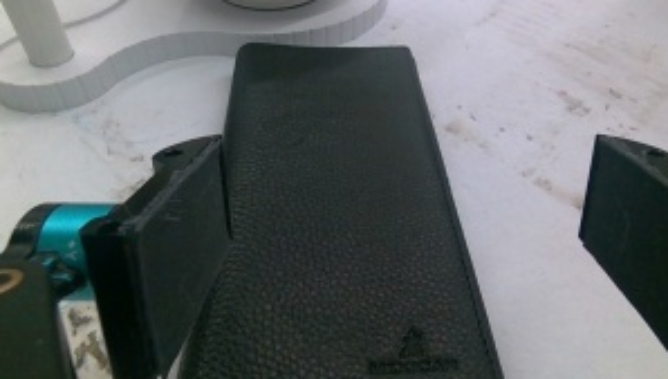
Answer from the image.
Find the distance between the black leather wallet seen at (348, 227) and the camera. About 0.180 metres.
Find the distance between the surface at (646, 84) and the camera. About 0.276 metres.
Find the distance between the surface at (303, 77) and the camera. About 0.241 metres.
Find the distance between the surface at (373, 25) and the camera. About 0.308 metres.
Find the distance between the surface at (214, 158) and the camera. About 0.096 metres.
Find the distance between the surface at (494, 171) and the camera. About 0.223 metres.
